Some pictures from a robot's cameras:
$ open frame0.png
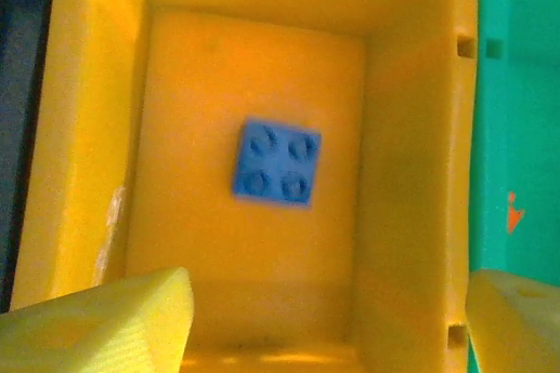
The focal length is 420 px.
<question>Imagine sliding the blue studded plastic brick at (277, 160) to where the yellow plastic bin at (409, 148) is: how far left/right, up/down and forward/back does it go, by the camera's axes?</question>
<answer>right by 5.1 cm / up by 0.6 cm / back by 3.0 cm</answer>
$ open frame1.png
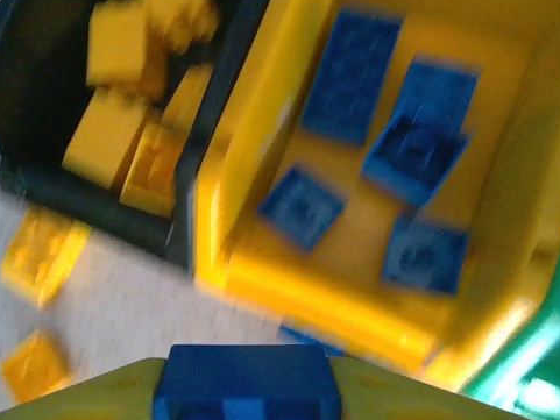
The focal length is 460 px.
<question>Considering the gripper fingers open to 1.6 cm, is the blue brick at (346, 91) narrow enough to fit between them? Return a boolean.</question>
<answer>false</answer>
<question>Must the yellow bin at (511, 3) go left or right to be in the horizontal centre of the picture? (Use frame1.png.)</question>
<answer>left</answer>
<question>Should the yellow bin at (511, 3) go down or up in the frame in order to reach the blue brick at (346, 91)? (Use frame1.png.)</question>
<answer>down</answer>
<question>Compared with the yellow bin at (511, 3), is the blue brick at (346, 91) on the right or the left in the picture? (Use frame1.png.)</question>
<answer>left</answer>
